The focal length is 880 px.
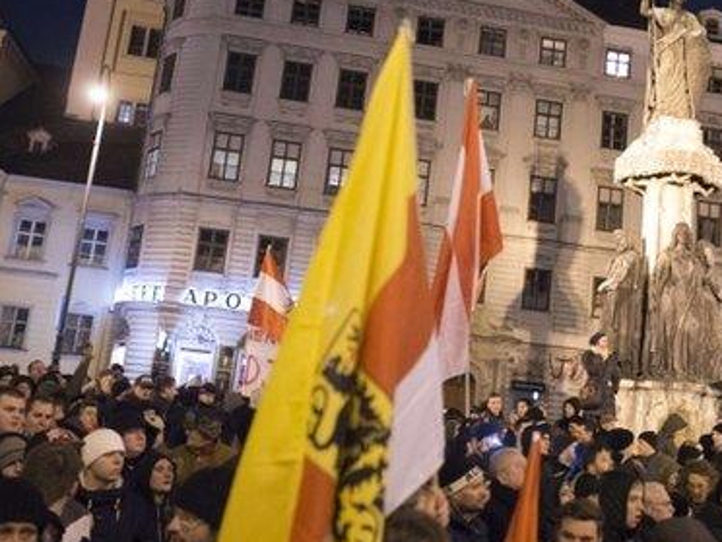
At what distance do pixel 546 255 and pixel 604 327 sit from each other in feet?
67.4

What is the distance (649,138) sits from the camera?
13879mm

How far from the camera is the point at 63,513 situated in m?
5.19

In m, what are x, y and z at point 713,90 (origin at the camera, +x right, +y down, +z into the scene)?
(14.99, -7.71, 36.31)

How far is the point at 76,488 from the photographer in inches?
223

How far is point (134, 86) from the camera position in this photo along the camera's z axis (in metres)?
42.1

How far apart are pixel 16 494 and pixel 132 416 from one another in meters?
4.29

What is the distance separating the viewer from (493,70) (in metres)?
35.2

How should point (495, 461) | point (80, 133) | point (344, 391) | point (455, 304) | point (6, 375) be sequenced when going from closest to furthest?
point (344, 391) < point (455, 304) < point (495, 461) < point (6, 375) < point (80, 133)

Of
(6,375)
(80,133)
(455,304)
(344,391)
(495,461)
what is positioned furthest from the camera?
(80,133)

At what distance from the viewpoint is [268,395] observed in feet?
8.88

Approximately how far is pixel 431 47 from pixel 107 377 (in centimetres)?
2476

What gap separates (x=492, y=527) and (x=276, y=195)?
28952 mm

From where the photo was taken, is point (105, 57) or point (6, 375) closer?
point (6, 375)

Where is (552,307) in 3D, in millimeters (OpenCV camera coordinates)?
(7391, 1426, 33595)

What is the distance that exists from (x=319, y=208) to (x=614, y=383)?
21812 mm

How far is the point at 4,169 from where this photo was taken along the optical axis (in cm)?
3705

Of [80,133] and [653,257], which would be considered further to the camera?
[80,133]

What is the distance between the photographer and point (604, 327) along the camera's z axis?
13.9m

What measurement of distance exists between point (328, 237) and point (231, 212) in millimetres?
31371

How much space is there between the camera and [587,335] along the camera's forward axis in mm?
33527

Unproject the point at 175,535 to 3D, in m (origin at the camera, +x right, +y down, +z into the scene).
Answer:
(-0.79, 1.14, 3.90)

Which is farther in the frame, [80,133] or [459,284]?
[80,133]
